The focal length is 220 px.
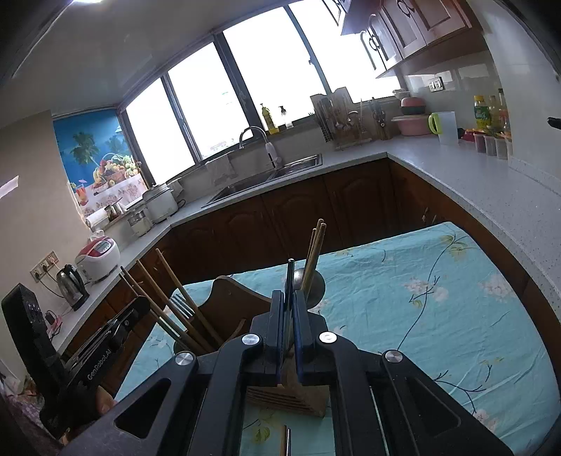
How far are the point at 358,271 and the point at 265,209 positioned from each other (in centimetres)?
87.7

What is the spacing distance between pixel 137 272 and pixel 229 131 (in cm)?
135.7

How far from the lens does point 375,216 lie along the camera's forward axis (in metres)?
1.108

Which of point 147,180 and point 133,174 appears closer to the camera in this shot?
point 133,174

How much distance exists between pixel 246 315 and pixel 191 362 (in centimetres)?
15.0

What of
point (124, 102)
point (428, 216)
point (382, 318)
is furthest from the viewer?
point (124, 102)

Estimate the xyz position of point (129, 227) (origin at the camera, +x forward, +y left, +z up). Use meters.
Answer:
(1.501, 1.331, 0.114)

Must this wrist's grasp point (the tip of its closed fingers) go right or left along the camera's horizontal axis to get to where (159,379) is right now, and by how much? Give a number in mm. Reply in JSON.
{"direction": "left", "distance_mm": 42}

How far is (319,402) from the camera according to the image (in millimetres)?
185

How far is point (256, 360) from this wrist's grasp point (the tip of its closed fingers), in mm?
60

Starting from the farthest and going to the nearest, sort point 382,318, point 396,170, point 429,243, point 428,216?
point 396,170, point 428,216, point 429,243, point 382,318

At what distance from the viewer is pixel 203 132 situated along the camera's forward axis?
5.601 ft

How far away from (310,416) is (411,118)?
4.803 feet

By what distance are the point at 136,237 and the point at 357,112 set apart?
1927 millimetres

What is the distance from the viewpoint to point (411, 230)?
895 mm

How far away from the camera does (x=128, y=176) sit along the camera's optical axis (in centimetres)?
171.0

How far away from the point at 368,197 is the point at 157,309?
108.7 cm

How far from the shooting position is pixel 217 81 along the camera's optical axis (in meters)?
1.446

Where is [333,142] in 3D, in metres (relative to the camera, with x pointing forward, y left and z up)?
(1.288, -0.320, 0.647)

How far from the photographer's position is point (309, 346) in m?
0.072

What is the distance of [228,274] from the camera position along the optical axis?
4.867 ft

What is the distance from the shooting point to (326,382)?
6.4cm

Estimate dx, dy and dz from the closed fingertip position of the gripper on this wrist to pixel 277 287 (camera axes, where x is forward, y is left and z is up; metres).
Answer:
(0.316, 0.018, -0.060)

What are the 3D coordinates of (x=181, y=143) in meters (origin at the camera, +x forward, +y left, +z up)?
(1.765, 1.001, 0.937)

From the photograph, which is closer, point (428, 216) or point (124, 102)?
point (428, 216)

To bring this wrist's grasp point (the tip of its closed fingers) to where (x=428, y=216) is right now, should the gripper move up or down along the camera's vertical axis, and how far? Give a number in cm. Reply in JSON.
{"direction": "up", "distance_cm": 12.4}
